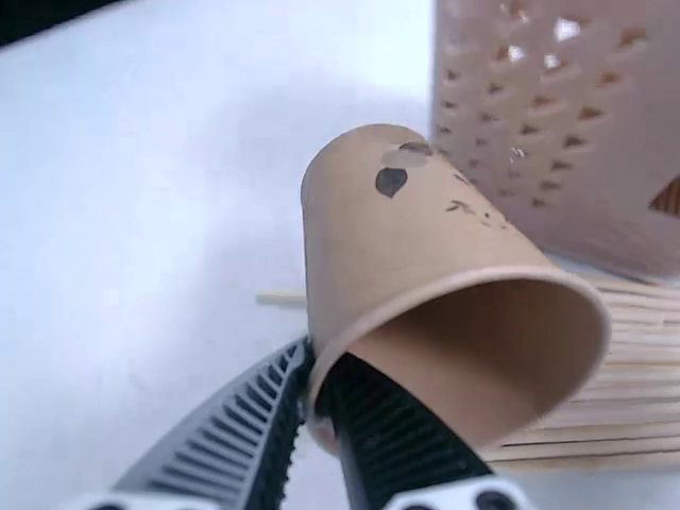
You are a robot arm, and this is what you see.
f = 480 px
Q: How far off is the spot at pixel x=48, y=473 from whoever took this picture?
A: about 21.1 cm
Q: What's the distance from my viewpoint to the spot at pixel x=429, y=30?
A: about 25.5 cm
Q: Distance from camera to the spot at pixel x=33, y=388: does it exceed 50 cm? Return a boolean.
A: false
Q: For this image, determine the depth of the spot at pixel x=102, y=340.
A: about 22.5 cm
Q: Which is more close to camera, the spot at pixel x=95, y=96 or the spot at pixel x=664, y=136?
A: the spot at pixel x=664, y=136
